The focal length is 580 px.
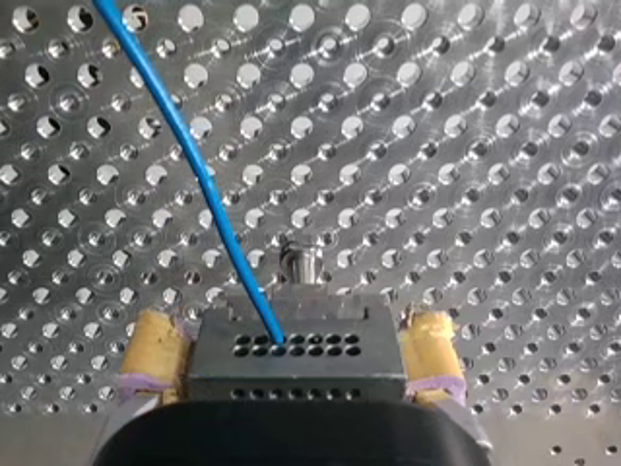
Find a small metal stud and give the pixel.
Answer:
[305,263]

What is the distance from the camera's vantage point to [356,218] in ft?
0.836

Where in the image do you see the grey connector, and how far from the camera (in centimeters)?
(299,362), 11.2 centimeters

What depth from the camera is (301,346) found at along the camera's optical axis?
0.379 feet

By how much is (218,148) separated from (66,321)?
117 mm

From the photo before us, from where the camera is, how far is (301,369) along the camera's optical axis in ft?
0.364

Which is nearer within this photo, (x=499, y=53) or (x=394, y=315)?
(x=499, y=53)

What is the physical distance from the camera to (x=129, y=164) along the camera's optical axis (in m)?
0.240

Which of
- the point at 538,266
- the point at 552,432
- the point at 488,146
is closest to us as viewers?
the point at 488,146

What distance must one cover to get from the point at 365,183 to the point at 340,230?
0.024m

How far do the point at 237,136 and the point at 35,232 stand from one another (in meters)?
0.101

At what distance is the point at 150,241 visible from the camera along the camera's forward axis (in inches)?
10.11

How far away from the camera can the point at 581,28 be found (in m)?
0.221

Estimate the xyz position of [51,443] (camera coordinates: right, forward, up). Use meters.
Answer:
(-0.143, 0.315, -0.116)

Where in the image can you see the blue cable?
(193,158)

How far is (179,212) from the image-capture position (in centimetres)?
25.1

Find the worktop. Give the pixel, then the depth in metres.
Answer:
[501, 146], 0.241 metres

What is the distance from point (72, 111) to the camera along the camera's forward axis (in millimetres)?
229

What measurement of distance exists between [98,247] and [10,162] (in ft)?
0.163

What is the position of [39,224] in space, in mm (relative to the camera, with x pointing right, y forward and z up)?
(-118, 251, 4)

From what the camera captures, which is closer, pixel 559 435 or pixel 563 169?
pixel 563 169
